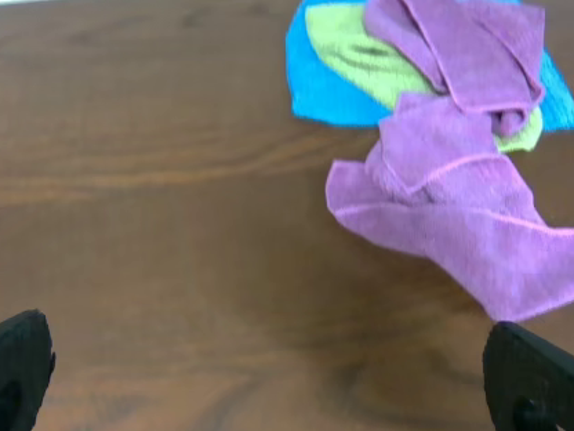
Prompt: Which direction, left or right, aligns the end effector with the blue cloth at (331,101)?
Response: Right

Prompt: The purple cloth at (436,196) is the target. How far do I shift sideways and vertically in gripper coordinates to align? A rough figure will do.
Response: 5 inches to the right, 3 inches down

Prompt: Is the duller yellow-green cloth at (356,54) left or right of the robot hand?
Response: Right

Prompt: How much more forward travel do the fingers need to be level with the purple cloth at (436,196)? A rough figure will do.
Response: 10 inches

